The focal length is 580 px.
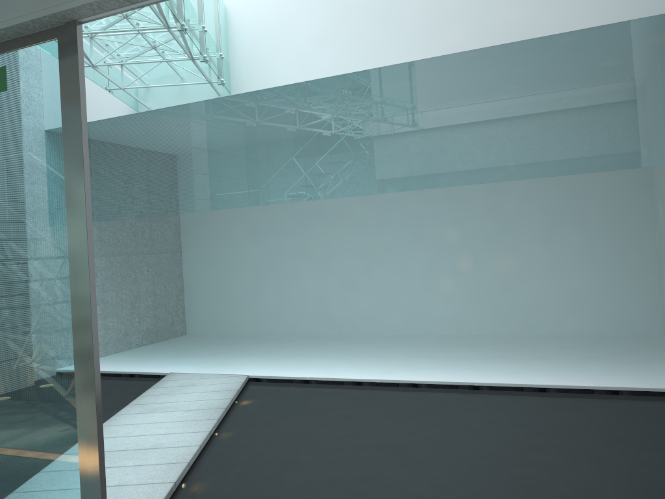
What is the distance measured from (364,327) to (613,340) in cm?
287

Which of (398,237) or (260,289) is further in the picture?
(260,289)

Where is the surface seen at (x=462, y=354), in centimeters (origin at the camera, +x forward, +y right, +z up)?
(572, 129, -124)

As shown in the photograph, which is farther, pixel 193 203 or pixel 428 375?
pixel 193 203

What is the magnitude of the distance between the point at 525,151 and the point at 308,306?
4.05 m

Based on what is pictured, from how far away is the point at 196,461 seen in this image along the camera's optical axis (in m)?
3.39

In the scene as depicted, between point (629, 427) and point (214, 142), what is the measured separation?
4.12m

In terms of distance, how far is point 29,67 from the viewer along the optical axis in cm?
222

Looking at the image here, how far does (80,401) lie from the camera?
2.11m

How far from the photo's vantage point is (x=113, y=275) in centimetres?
721

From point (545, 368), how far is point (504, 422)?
1352 millimetres

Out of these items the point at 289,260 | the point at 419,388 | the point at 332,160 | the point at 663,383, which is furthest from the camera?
the point at 289,260

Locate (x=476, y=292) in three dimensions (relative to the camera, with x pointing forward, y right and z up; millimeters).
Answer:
(6836, 1708, -750)

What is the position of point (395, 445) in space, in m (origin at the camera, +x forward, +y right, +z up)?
(3.44, 0.38, -1.29)

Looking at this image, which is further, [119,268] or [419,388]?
[119,268]

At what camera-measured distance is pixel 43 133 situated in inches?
86.2

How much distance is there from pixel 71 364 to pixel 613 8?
423 cm

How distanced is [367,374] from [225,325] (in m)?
3.60

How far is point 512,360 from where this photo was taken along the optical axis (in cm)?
531

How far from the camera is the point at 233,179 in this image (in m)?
5.46

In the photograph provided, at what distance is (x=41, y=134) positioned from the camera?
7.19 feet

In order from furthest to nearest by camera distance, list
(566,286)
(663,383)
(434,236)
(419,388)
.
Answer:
1. (434,236)
2. (566,286)
3. (419,388)
4. (663,383)

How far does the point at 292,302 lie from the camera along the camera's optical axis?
778 cm
